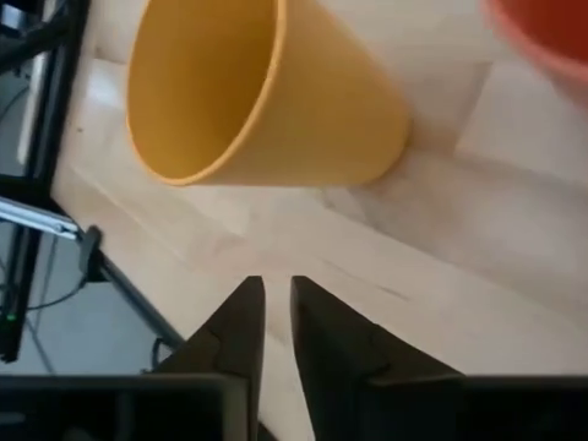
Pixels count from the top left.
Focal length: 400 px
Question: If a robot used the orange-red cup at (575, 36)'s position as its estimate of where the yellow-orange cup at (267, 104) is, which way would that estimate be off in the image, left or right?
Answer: right

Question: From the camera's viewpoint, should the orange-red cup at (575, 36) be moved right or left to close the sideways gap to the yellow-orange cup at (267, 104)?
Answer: left

